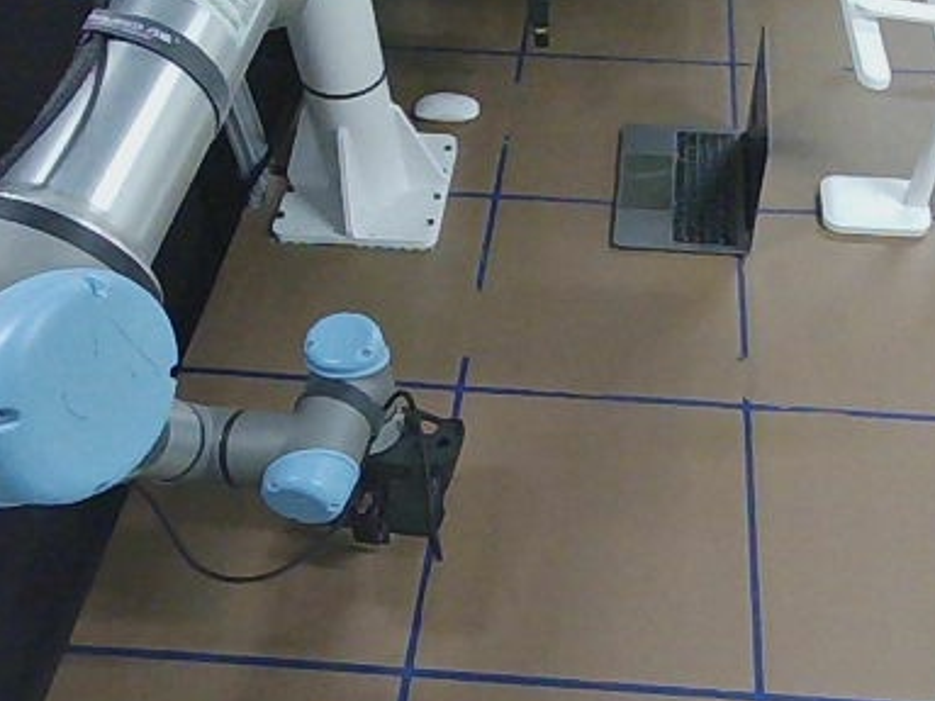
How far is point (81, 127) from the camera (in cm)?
48.2
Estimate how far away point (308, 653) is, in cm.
103.5
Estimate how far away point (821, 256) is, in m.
1.40
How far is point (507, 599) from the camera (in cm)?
107.8
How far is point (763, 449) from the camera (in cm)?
119.5
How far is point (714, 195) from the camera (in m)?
1.47
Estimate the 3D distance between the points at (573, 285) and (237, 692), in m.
0.72
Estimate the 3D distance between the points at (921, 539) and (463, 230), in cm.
82.5
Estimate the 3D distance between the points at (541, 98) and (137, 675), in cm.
115.0
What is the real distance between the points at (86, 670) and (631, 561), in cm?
64.1
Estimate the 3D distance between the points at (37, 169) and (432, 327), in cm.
85.2
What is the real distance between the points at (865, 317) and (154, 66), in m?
1.06
